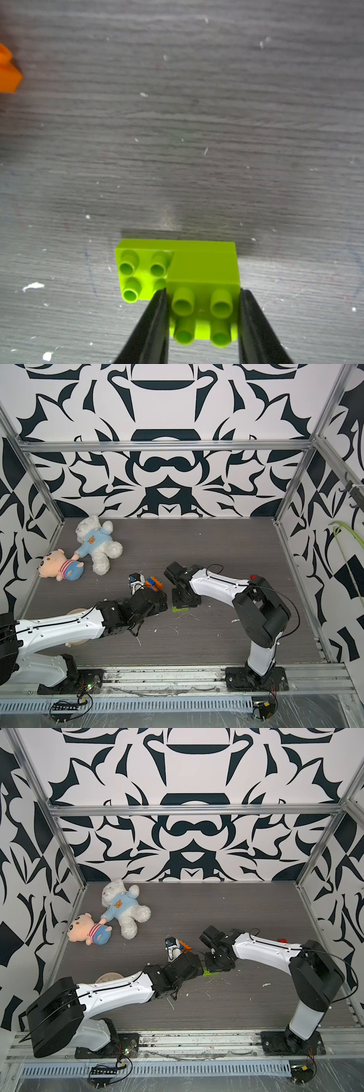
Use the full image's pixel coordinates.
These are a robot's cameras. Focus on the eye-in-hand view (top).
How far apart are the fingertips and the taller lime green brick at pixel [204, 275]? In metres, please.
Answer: 0.017 metres
